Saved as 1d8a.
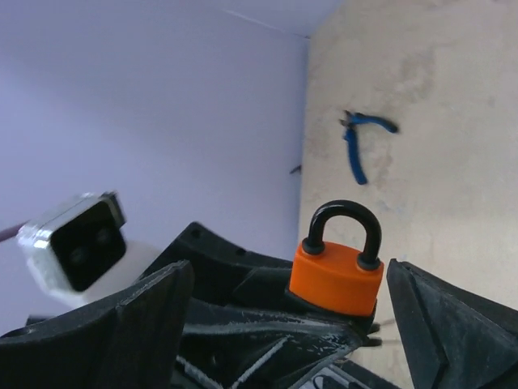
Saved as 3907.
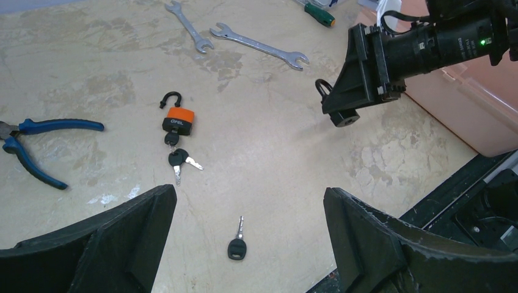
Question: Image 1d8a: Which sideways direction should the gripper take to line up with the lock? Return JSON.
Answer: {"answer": "right"}

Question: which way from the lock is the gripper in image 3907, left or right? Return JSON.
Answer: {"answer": "right"}

